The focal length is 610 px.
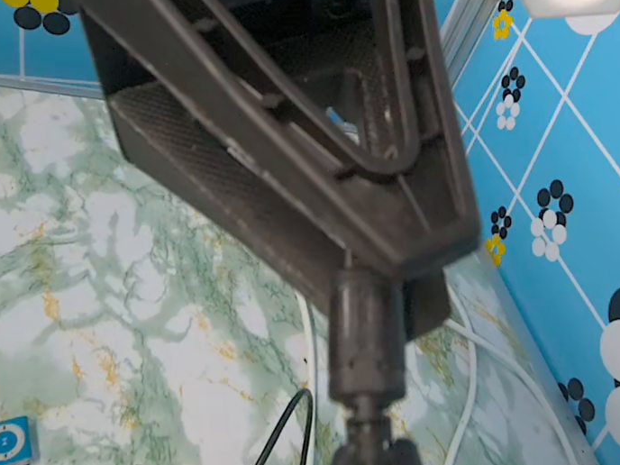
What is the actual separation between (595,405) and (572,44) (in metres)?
0.359

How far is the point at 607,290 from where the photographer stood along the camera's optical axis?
0.609 m

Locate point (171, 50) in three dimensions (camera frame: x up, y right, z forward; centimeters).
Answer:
(2.7, -2.1, 9.2)

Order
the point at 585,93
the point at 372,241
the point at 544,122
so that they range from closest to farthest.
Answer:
the point at 372,241
the point at 585,93
the point at 544,122

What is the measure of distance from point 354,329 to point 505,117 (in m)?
0.709

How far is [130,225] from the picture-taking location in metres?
0.595

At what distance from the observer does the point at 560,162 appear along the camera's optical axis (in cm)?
66.0

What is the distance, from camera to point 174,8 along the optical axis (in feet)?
0.297

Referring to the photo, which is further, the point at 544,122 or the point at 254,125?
the point at 544,122

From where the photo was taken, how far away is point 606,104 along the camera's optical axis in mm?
606

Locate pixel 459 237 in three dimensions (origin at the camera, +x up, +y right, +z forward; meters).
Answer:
(0.000, 0.022, 0.088)

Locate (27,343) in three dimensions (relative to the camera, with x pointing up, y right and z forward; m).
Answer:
(-0.073, -0.211, 0.490)

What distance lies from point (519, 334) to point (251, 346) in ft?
1.019

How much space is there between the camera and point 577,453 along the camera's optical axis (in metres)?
0.607

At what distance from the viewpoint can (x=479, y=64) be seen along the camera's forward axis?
77.8 cm

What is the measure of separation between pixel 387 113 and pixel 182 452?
1.400 feet

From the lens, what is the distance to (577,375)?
646 mm

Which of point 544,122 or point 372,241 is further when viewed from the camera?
point 544,122

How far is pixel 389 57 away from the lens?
0.100 metres

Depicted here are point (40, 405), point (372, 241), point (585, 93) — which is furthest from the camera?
point (585, 93)

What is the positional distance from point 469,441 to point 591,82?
364mm

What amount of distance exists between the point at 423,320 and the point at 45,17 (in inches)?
27.56

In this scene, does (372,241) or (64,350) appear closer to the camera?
(372,241)
